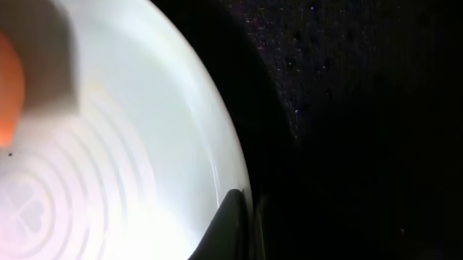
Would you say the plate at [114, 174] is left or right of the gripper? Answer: From what I can see, left.
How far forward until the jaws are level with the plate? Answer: 22 mm forward.
